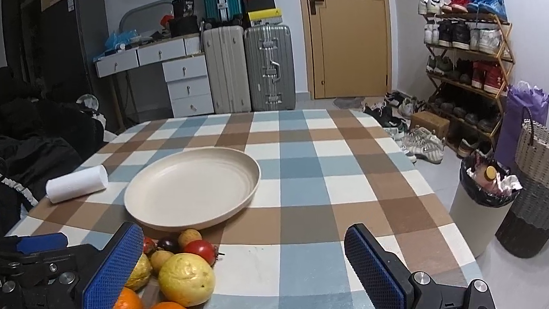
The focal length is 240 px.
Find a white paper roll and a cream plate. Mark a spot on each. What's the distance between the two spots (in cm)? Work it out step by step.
White paper roll: pixel (90, 180), depth ≈ 37.9 cm
Cream plate: pixel (200, 187), depth ≈ 36.9 cm
Difference in the image plane ≈ 21.4 cm
Depth difference = 37.9 - 36.9 = 1.0 cm
Total distance = √(difference in the image plane² + depth difference²) = √(21.4² + 1.0²) = 21.4 cm
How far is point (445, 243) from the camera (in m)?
0.202
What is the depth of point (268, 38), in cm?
182.0
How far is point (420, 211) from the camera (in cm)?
25.7
